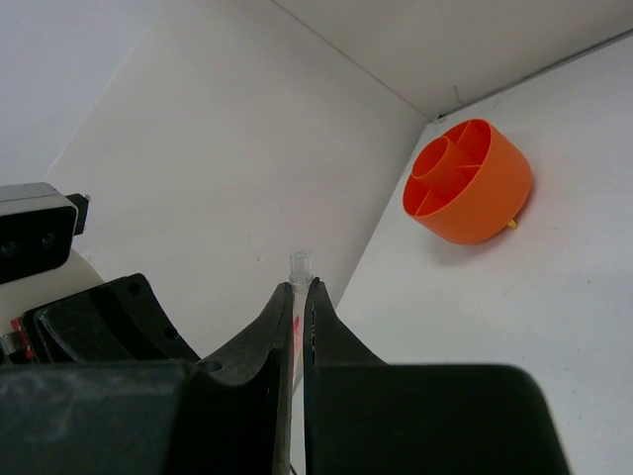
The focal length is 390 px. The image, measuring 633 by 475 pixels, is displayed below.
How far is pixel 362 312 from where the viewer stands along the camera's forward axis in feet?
2.20

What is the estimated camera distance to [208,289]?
0.71 m

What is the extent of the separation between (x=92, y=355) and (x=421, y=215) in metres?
0.40

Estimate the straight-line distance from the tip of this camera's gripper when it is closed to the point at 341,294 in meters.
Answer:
0.65

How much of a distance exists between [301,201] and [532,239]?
44.0 centimetres

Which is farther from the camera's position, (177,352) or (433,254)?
(433,254)

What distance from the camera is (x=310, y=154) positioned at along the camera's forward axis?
78.2 cm

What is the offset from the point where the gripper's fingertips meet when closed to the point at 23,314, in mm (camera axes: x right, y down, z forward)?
(-133, 15, 31)

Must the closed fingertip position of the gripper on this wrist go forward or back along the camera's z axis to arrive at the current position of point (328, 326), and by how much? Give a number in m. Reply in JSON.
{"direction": "back", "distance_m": 0.052}

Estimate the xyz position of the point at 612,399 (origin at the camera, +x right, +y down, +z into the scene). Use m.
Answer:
(0.225, 0.122, 0.295)

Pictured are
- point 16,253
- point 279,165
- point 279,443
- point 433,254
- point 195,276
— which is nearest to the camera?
point 279,443

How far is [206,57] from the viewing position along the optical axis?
720mm

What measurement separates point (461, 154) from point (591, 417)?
29.6 centimetres

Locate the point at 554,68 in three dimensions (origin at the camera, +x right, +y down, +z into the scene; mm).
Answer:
(348, -253, 569)

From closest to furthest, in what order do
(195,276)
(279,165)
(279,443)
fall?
(279,443) → (195,276) → (279,165)

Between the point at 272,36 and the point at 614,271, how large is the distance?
0.70 metres

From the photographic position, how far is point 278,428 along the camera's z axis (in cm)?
6.3

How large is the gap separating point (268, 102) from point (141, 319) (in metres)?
0.63

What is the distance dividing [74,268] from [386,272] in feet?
1.71

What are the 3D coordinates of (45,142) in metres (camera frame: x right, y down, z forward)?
(-0.445, -0.159, 0.631)

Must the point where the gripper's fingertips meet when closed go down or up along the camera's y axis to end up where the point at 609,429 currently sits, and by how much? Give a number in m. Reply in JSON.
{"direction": "down", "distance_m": 0.122}

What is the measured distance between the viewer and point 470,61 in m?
0.67

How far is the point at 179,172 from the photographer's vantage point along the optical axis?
0.70 meters

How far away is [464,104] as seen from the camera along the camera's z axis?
2.559 ft

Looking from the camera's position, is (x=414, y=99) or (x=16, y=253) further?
(x=414, y=99)

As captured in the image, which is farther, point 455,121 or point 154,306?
point 455,121

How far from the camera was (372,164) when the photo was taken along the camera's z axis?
0.83 metres
